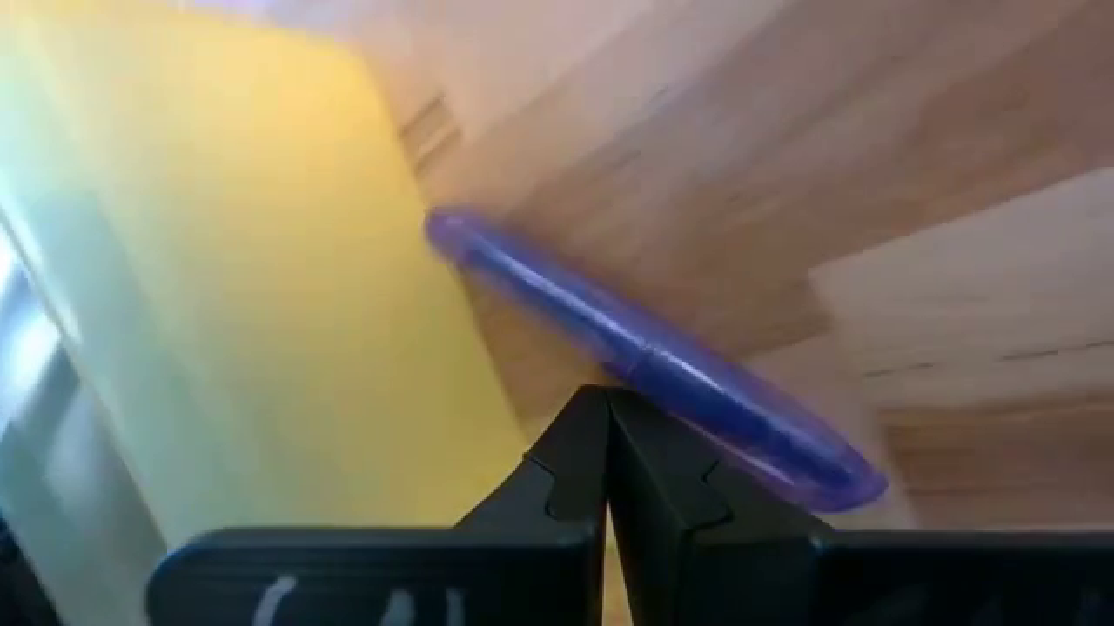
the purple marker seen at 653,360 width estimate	12 mm
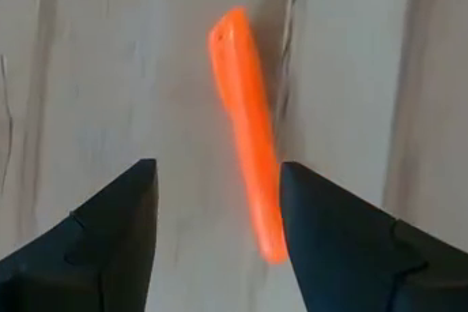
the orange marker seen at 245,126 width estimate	13 mm
